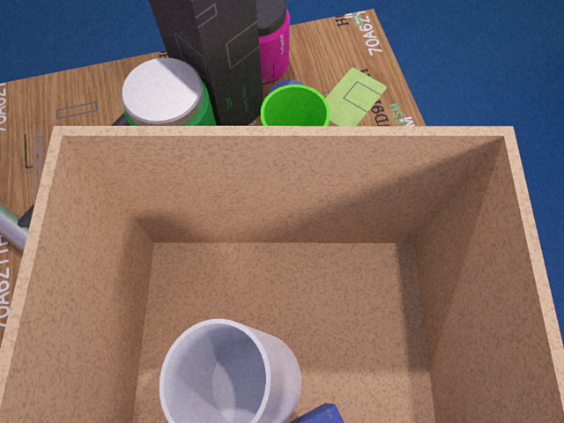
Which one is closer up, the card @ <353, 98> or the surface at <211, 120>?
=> the surface at <211, 120>
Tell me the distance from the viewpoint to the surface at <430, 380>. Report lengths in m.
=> 0.433 metres
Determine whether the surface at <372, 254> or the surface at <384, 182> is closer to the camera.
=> the surface at <384, 182>
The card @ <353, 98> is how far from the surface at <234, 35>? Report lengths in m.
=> 0.203 metres
